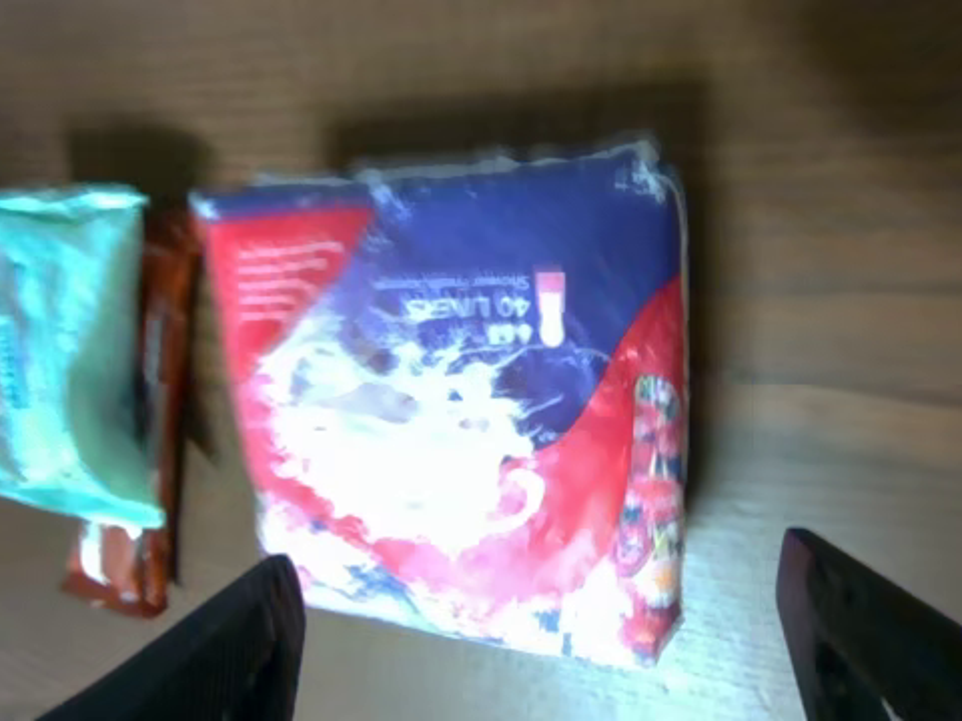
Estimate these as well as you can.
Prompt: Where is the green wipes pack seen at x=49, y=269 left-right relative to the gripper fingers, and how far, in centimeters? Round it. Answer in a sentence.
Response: Measured sideways from the fingers, the position of the green wipes pack is 15 cm to the left.

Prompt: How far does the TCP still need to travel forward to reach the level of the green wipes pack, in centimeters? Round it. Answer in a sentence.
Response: Looking down the gripper's axis, the fingertips are behind the green wipes pack by 12 cm.

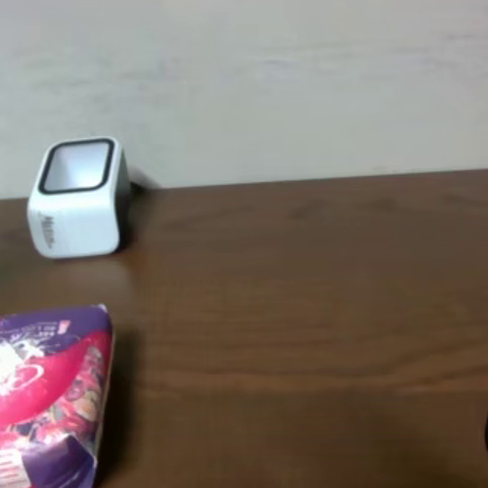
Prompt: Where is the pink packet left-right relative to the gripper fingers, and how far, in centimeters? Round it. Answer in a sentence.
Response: Measured sideways from the fingers, the position of the pink packet is 11 cm to the left.

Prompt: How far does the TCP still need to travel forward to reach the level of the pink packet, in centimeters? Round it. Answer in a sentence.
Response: Looking down the gripper's axis, the fingertips are behind the pink packet by 15 cm.

